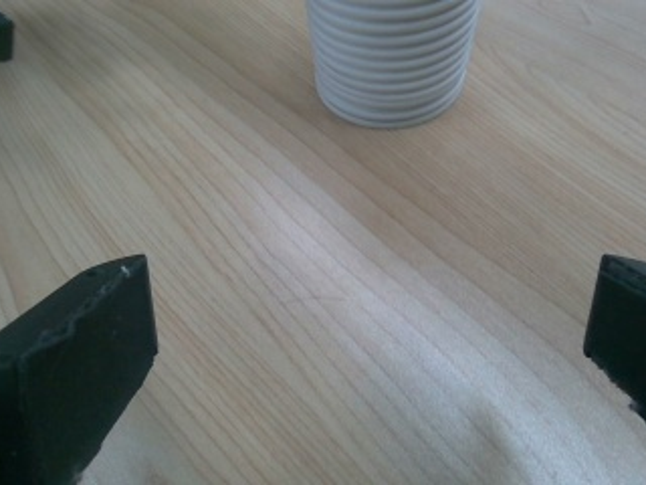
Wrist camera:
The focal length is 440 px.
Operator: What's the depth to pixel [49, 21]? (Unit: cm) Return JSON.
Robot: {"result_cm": 28.1}
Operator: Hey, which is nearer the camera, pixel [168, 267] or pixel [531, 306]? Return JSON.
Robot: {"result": "pixel [531, 306]"}
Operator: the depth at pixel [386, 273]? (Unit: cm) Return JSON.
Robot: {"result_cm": 16.2}
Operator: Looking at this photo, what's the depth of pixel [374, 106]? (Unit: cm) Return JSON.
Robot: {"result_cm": 19.1}
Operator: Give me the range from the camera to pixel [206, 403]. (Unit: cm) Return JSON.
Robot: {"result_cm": 14.4}
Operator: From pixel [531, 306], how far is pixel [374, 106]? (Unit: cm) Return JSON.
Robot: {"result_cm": 10.4}
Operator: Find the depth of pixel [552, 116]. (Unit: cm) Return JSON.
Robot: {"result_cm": 19.5}
